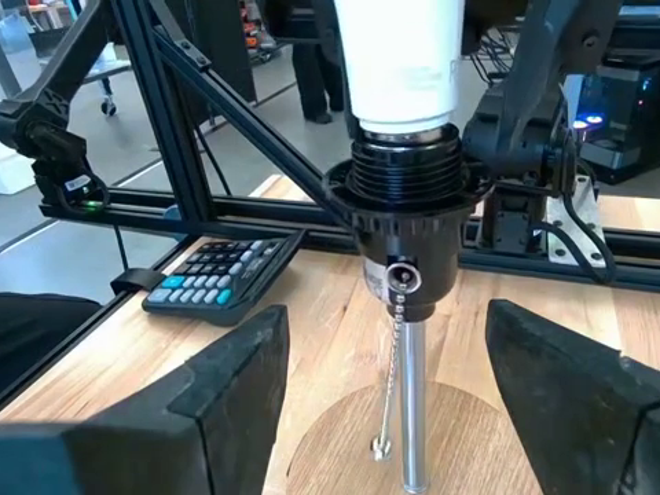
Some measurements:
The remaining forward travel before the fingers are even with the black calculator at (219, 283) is 26.0 cm.
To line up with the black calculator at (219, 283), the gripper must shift left.
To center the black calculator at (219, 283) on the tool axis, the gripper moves 12.5 cm to the left and 11.5 cm down.
